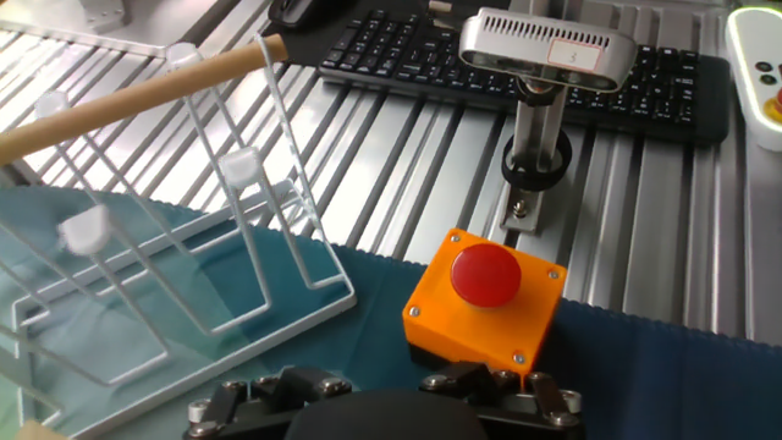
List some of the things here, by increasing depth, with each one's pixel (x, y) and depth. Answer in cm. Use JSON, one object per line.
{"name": "silver depth camera", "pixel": [543, 49], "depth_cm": 27.9}
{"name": "orange emergency stop button", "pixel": [483, 275], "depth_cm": 31.0}
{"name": "blue cloth", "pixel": [637, 378], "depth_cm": 35.2}
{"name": "white wire dish rack", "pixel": [116, 304], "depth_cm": 42.3}
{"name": "black keyboard", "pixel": [668, 93], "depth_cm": 48.5}
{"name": "white game controller", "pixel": [754, 34], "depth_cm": 51.2}

